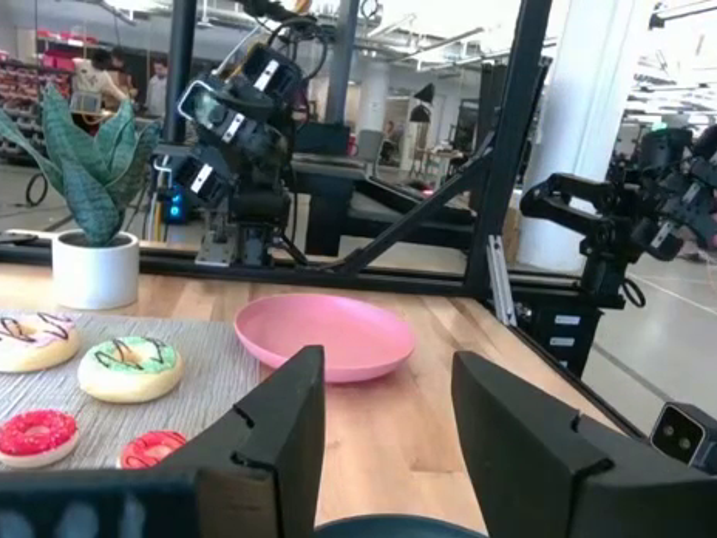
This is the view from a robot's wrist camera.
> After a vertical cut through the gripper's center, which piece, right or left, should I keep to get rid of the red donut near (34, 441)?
right
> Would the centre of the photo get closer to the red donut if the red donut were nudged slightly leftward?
no
